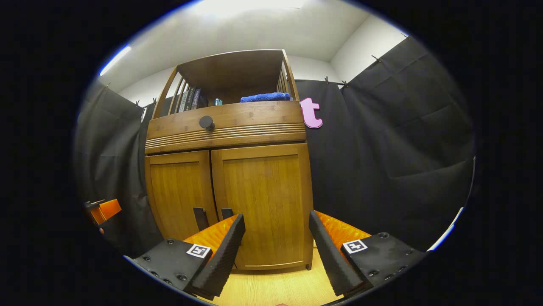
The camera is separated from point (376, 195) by 0.808 meters.
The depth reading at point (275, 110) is 0.390 meters.
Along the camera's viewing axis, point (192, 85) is 0.749 meters out.
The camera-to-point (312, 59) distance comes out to 1.400 meters.
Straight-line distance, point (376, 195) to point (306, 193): 0.908 meters.
